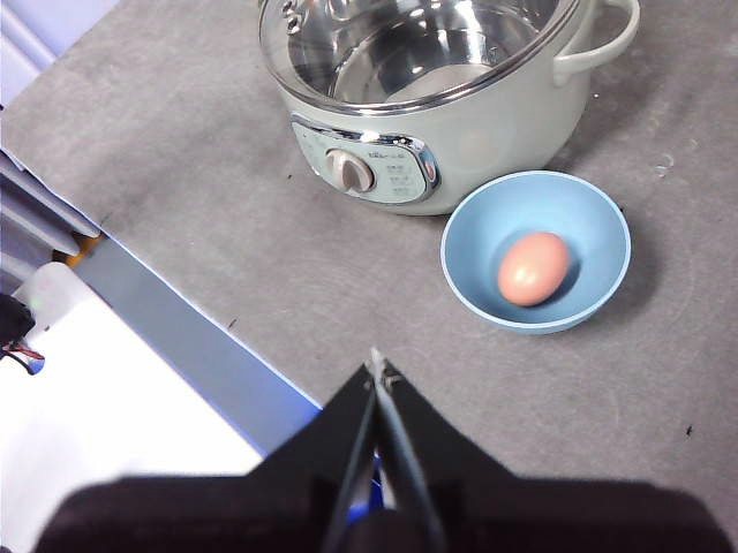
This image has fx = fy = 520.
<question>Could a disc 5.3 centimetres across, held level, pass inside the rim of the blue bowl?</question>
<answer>yes</answer>
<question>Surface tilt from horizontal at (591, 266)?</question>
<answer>50°</answer>
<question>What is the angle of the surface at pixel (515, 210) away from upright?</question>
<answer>28°</answer>
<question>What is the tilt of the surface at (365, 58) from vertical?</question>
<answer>24°</answer>
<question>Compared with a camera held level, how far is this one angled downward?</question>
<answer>58°</answer>
